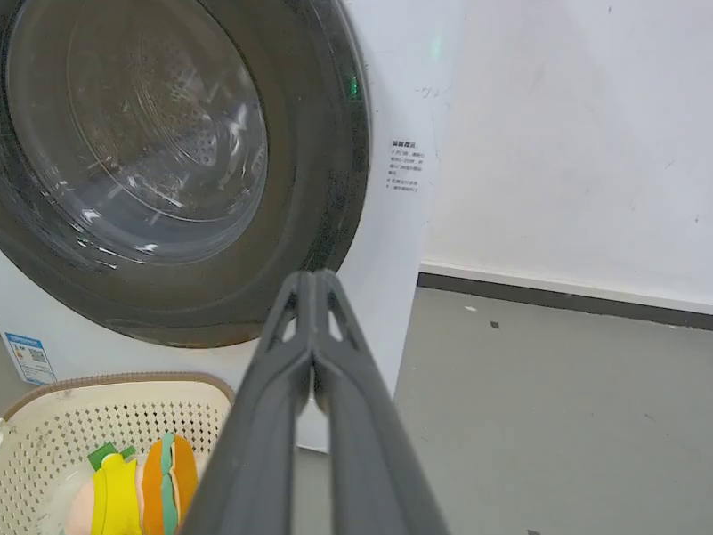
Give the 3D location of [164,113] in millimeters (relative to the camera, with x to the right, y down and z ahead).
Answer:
(-212, -170, 456)

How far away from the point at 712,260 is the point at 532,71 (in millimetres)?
557

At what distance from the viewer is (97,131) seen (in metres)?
0.473

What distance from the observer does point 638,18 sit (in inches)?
29.62

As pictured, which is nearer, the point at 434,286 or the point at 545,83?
the point at 545,83

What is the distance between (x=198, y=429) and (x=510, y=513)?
1.491 ft

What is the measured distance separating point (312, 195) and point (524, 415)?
2.006ft

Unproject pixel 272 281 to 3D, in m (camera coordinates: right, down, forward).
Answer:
(-0.085, 0.014, 0.436)

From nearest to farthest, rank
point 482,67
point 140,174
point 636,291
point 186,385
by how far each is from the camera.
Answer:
point 140,174 → point 186,385 → point 482,67 → point 636,291

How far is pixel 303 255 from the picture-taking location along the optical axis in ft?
1.351

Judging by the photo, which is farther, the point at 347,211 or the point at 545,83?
the point at 545,83

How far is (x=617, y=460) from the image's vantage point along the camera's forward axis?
0.728 meters

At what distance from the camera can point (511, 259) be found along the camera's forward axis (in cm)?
101.3

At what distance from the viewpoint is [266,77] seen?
0.347 metres

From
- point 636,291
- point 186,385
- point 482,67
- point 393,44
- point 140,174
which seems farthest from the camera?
point 636,291

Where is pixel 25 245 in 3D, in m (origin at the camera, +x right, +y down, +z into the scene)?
(-0.395, -0.026, 0.474)

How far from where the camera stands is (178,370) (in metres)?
0.591

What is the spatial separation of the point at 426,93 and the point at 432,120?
0.023m

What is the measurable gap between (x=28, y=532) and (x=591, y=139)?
3.578 ft

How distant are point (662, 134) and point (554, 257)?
301 mm

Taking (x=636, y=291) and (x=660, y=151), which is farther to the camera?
(x=636, y=291)

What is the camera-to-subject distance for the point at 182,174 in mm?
487

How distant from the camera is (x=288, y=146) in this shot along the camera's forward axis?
1.222 ft
